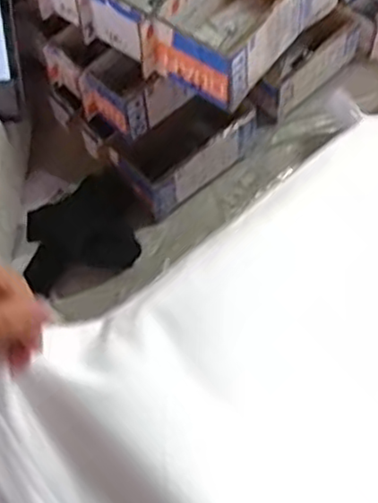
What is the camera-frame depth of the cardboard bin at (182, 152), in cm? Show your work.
Edge pixels: (132, 190), (248, 102)
Actual size across the view ≈ 16.9 cm
Size in the image = √((248 − 132)² + (190 − 102)²) = 146 px
Focal length ≈ 660 px
Distance from the camera = focal length × actual size ÷ size in the image = 660 × 16.9 ÷ 146 = 76.4 cm
